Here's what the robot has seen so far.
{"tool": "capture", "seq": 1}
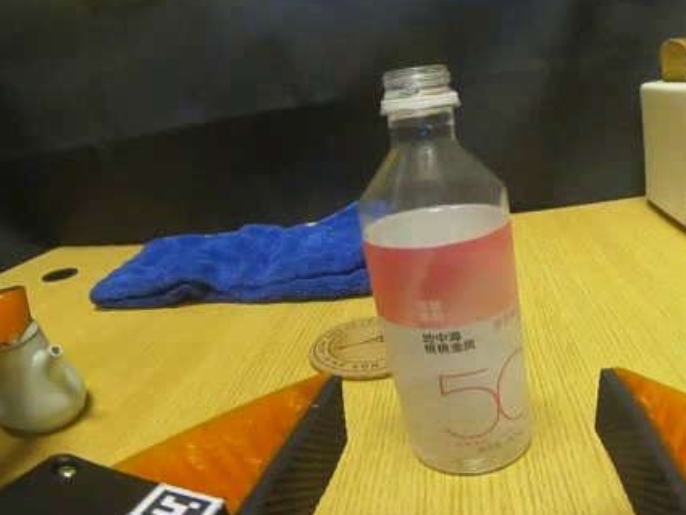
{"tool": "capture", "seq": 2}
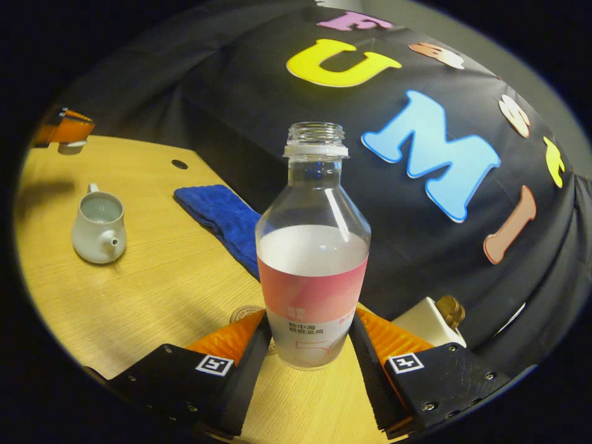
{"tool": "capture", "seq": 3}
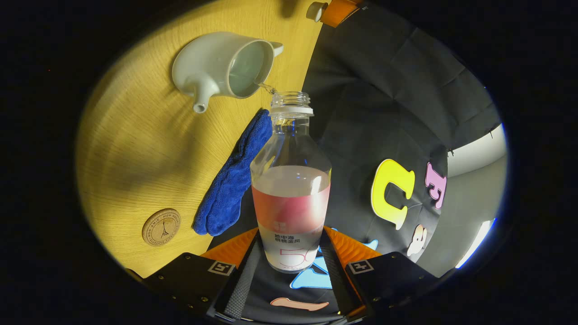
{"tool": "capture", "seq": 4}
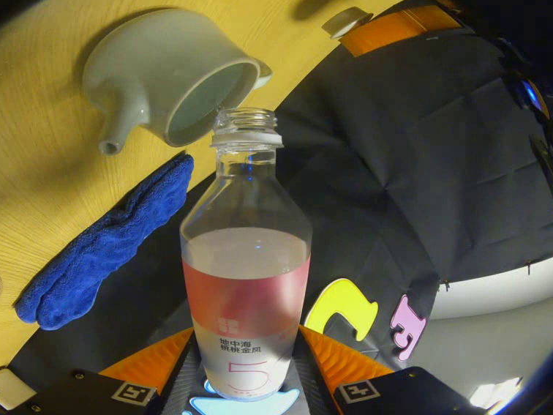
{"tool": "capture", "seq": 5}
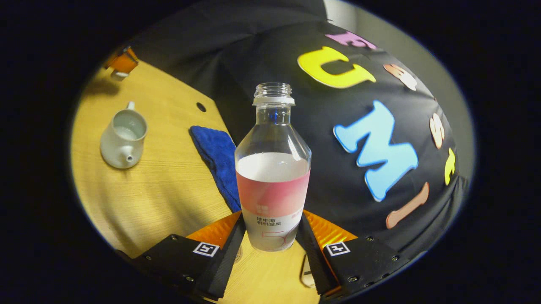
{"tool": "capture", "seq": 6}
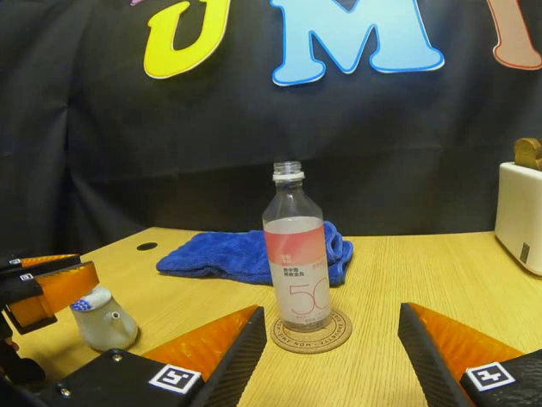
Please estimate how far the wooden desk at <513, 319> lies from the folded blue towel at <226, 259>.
~42.4 centimeters
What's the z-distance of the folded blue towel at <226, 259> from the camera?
~44.9 centimeters
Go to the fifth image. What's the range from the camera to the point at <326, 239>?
~7.5 centimeters
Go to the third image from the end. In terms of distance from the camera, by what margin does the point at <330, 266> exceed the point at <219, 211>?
~60.1 centimeters
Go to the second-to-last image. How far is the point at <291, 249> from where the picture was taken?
~34.3 centimeters
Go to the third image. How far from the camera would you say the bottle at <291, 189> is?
~7.7 centimeters
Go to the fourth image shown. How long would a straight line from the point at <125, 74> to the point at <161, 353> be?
~14.8 centimeters
